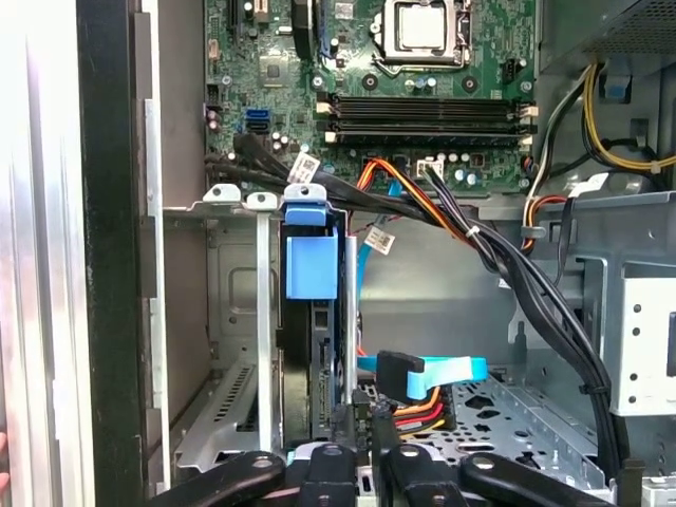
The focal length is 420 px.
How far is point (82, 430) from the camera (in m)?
0.335
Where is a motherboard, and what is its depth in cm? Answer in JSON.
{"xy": [418, 85], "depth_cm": 30.7}
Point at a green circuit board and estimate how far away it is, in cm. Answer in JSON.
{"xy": [243, 52], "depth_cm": 30.3}
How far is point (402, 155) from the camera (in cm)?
30.0
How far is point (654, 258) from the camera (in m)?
0.201
